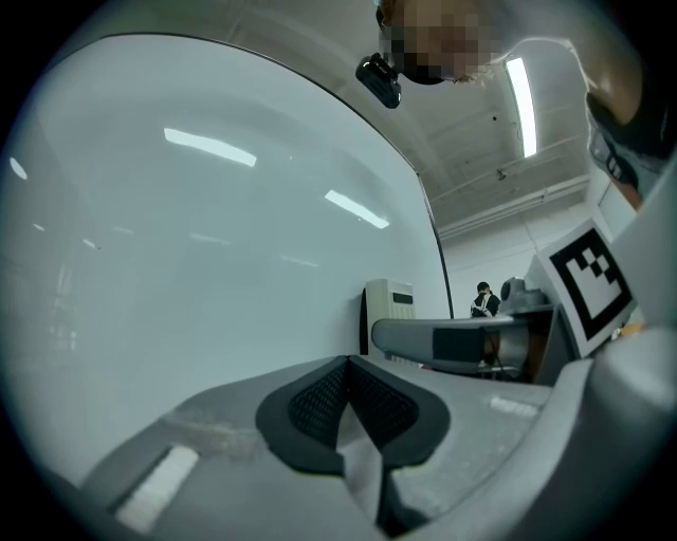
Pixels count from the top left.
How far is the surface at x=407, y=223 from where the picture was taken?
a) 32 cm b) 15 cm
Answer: a
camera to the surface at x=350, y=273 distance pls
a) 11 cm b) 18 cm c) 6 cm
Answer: b
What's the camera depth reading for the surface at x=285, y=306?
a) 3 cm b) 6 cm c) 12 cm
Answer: c
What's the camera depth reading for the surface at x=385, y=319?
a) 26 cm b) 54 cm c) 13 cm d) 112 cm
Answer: c
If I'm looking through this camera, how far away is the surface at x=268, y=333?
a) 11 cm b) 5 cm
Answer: a
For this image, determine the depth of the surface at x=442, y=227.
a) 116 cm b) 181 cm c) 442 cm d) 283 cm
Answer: d
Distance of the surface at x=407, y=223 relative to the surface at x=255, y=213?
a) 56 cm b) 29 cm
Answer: b
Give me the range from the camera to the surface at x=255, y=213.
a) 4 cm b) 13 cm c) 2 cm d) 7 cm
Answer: b
